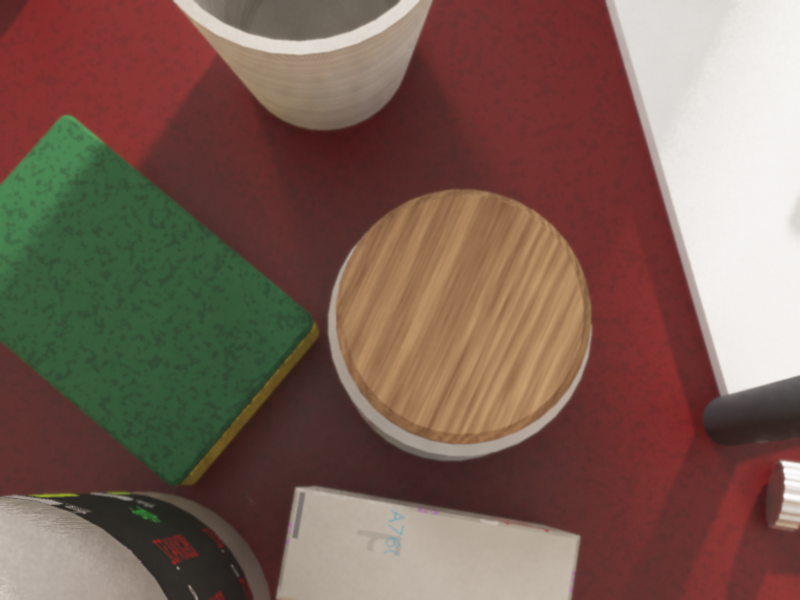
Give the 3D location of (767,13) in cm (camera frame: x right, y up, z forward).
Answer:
(10.9, 8.5, 40.8)

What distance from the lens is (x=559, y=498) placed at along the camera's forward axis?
399 mm

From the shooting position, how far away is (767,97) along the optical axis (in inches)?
15.94

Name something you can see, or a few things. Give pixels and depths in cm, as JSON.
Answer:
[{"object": "sponge", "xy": [137, 305], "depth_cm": 37.6}]

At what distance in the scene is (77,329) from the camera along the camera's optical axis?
375 millimetres

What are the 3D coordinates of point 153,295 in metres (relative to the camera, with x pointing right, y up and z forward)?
(-0.068, 0.001, 0.376)

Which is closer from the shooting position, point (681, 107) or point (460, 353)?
point (460, 353)

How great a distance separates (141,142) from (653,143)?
15.3 cm

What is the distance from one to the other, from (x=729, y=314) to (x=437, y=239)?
121 millimetres

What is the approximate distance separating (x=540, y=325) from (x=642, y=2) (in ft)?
0.465

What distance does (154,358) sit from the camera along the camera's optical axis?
14.72 inches

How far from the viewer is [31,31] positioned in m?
0.418

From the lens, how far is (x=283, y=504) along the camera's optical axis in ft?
1.309

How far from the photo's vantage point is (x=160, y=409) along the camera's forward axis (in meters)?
0.372

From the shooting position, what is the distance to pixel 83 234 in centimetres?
37.9

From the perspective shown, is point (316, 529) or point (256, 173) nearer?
point (316, 529)

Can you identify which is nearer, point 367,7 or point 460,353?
point 460,353
